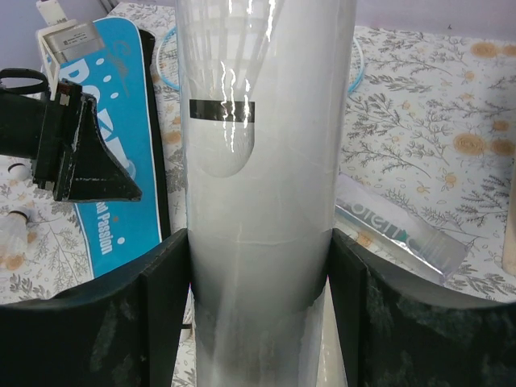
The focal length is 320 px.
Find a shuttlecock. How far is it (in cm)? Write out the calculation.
Position in the image: (13, 225)
Edges: (14, 210), (14, 268)
Apparent size = 268 − 210 = 58 px
Real size ≈ 9.1 cm
Depth = focal length × real size / apparent size = 320 × 9.1 / 58 = 50.2 cm
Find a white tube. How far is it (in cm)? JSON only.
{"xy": [264, 64], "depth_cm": 9.1}
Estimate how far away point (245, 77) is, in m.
0.093
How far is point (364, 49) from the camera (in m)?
0.566
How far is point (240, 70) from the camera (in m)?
0.092
